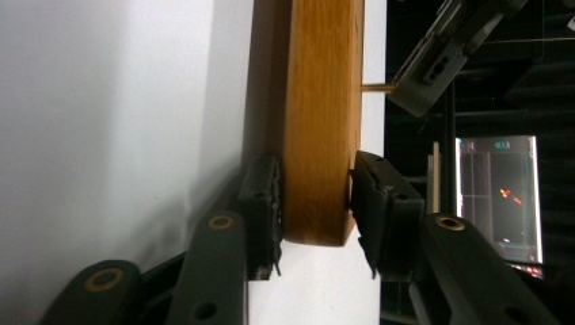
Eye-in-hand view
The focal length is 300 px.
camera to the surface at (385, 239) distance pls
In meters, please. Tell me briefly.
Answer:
The surface at (385, 239) is at a depth of 0.074 meters.
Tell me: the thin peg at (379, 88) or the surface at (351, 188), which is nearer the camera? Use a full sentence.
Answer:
Of the thin peg at (379, 88) and the surface at (351, 188), the camera is closer to the surface at (351, 188).
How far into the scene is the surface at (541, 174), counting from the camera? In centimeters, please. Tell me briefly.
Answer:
The surface at (541, 174) sits 163.8 centimeters from the camera.
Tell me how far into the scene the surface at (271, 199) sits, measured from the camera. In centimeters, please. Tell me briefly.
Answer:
The surface at (271, 199) is at a depth of 7.6 centimeters.
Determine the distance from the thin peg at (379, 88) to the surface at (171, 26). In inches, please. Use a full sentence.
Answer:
The thin peg at (379, 88) and the surface at (171, 26) are 5.5 inches apart.
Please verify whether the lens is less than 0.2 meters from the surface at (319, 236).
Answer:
Yes
